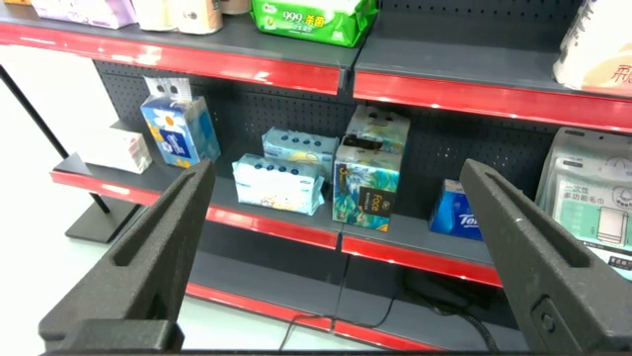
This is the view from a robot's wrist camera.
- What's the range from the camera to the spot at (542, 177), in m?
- Around 0.753 m
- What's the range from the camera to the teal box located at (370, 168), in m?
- Around 0.627 m
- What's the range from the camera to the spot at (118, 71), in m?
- Around 0.917 m
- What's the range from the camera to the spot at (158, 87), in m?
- Around 0.808 m
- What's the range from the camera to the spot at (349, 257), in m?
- Around 1.090 m
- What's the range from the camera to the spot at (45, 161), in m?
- Around 1.702 m
